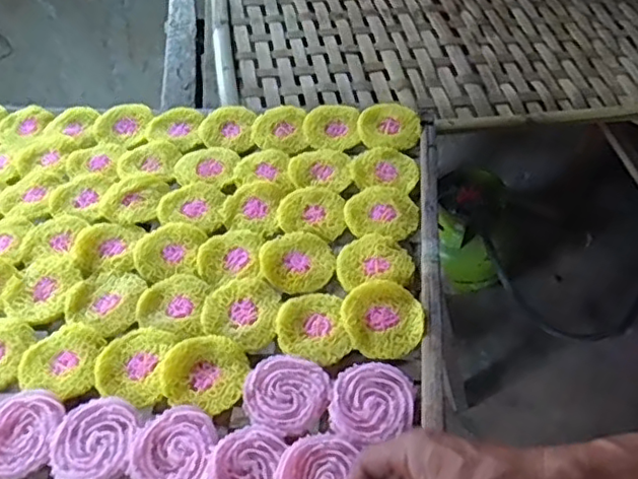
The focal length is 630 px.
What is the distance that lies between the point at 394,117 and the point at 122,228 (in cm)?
34.9

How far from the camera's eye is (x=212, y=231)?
686 millimetres

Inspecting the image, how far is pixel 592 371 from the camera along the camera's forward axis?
144.4 centimetres

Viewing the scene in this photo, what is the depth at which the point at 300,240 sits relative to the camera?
26.17 inches

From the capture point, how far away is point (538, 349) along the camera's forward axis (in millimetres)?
1547

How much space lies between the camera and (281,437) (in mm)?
524

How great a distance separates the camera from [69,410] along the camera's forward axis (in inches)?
21.12

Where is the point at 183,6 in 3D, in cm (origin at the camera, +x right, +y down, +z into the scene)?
(-23.4, -40.0, 108.5)

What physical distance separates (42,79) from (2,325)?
3.294 ft

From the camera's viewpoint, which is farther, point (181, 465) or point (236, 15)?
point (236, 15)

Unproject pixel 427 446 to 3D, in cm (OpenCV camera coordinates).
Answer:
(7.0, 13.4, 41.0)

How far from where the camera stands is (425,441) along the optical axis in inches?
16.21

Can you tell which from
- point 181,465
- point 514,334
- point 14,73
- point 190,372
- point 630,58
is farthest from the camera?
point 514,334

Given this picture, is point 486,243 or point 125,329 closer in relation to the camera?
point 125,329

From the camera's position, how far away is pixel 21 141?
81.7 centimetres

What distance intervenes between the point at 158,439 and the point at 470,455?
259 millimetres

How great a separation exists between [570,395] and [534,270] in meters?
0.36

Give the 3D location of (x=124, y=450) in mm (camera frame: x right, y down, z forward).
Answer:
(-158, 170, 511)

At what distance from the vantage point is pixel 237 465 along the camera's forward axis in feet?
1.66

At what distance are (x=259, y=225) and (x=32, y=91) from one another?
102.6cm

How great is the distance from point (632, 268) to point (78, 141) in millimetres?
1375

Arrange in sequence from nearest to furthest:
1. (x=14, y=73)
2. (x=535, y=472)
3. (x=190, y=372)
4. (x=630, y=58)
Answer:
1. (x=535, y=472)
2. (x=190, y=372)
3. (x=630, y=58)
4. (x=14, y=73)

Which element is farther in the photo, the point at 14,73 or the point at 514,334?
the point at 514,334
